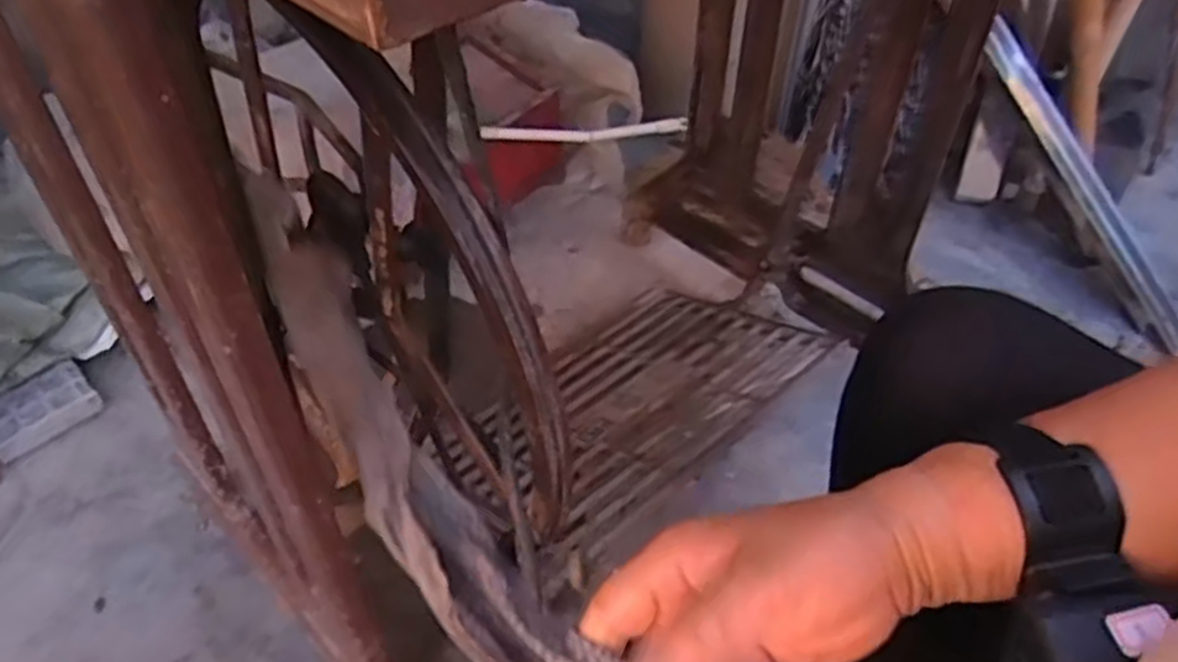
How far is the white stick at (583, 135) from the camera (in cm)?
85.3
